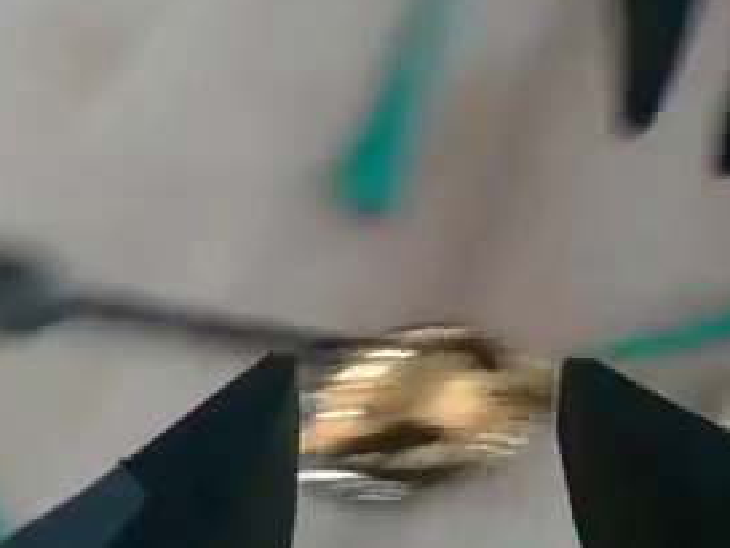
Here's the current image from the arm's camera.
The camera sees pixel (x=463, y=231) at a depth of 26.2 centimeters.
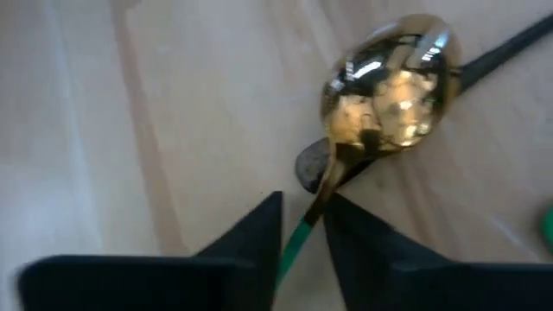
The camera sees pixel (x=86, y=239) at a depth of 12.1 centimeters.
